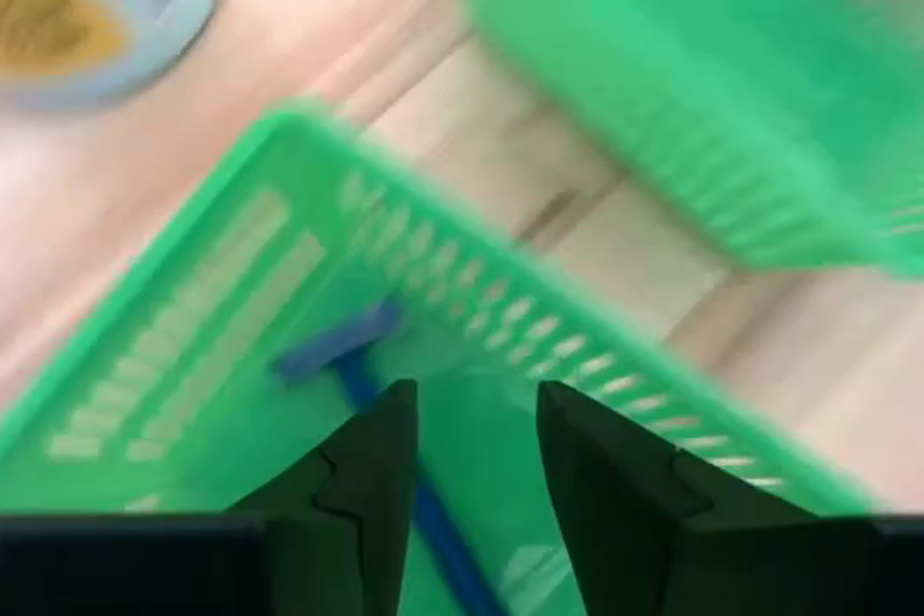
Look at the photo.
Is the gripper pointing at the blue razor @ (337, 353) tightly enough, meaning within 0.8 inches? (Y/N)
N
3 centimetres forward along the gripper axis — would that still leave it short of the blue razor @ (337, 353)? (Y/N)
Y
